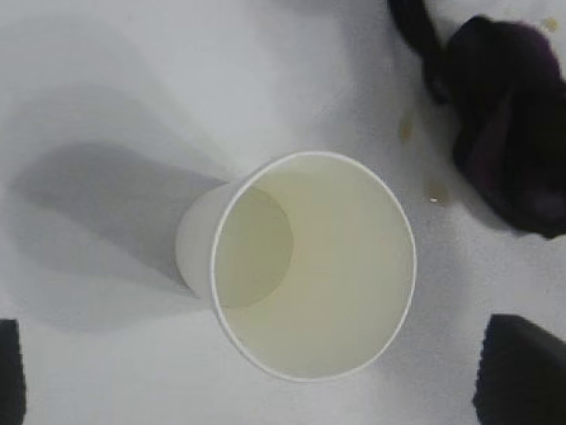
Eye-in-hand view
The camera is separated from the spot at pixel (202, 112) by 27 centimetres.
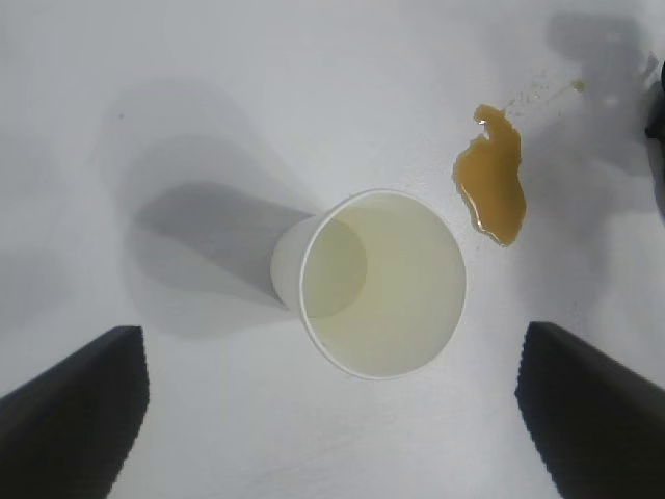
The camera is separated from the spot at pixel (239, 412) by 26 centimetres.
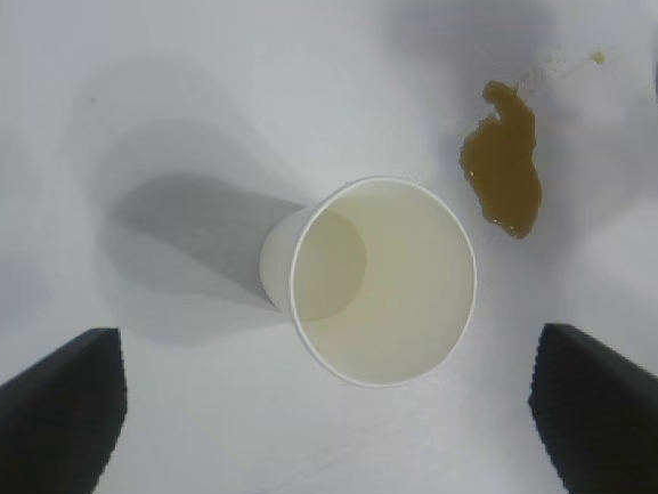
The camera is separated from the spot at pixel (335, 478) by 28 centimetres.
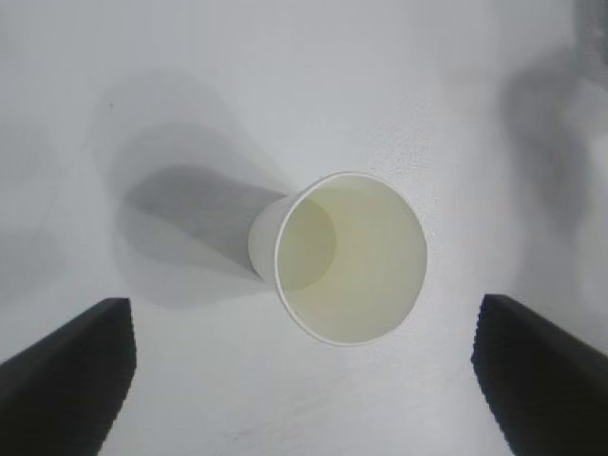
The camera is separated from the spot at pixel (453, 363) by 32 centimetres.
